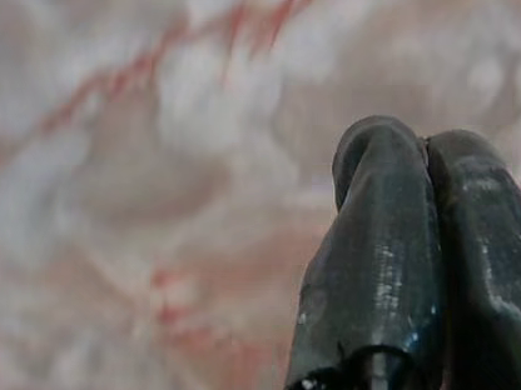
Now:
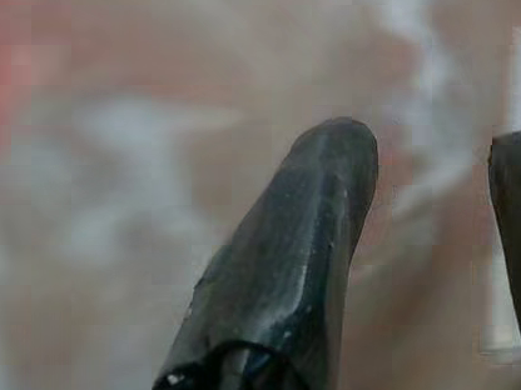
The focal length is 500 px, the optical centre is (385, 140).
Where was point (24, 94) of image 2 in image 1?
out of view
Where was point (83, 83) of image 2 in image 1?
out of view
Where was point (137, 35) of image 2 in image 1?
out of view
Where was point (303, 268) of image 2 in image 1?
on the gripper
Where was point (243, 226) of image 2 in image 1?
on the gripper
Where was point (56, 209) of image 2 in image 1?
out of view
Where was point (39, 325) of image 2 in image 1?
out of view
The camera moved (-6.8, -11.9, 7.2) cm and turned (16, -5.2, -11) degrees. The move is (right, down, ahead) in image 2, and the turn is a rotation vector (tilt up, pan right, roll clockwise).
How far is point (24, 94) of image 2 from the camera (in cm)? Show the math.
In image 1: out of view, so can't triangulate
Estimated depth ≈ 9.4 cm
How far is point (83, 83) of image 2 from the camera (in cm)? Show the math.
In image 1: out of view, so can't triangulate
Estimated depth ≈ 9.7 cm
